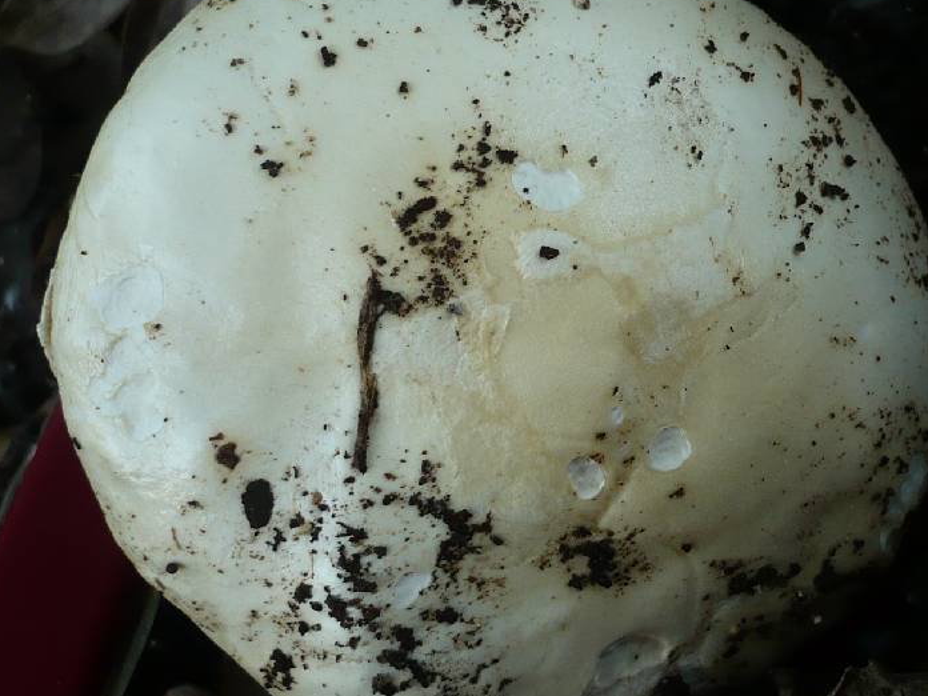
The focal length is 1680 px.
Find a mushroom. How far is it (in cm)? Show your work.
Location: (495, 326)
Opposite edges: (79, 198), (924, 466)
Apparent size = √((924 − 79)² + (466 − 198)²) = 886 px
Physical size ≈ 11.1 cm
Distance from the camera = focal length × physical size ÷ apparent size = 1680 × 11.1 ÷ 886 = 21.0 cm
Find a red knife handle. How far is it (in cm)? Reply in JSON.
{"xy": [35, 642], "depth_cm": 25.6}
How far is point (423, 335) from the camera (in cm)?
20.7
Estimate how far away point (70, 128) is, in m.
0.29
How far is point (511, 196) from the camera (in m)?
0.21
